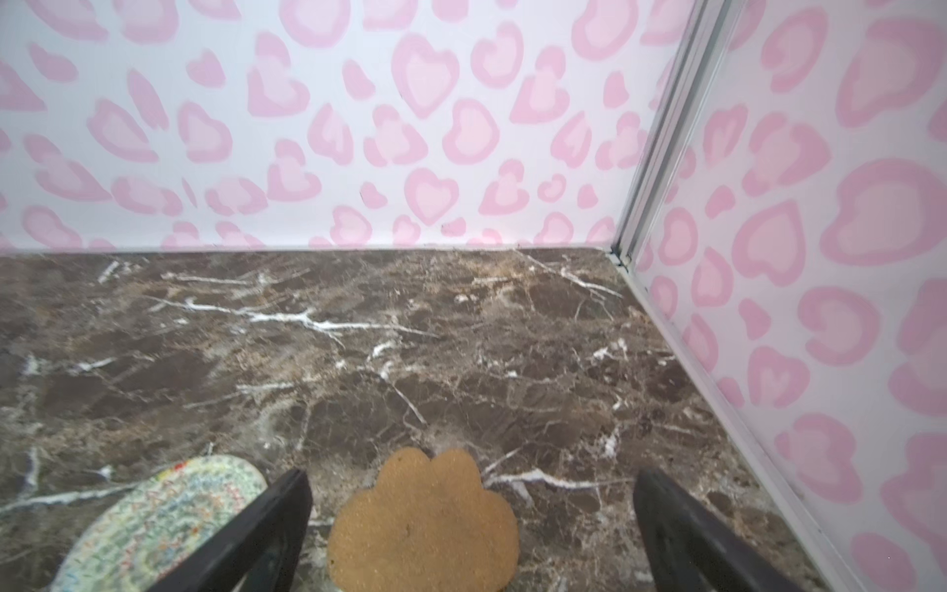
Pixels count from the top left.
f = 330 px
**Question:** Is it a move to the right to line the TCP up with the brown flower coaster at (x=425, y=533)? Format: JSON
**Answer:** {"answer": false}

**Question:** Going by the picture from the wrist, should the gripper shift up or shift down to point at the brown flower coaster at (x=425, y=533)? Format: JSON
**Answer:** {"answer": "down"}

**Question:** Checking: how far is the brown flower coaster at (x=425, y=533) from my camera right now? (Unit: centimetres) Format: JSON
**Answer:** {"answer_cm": 21.1}

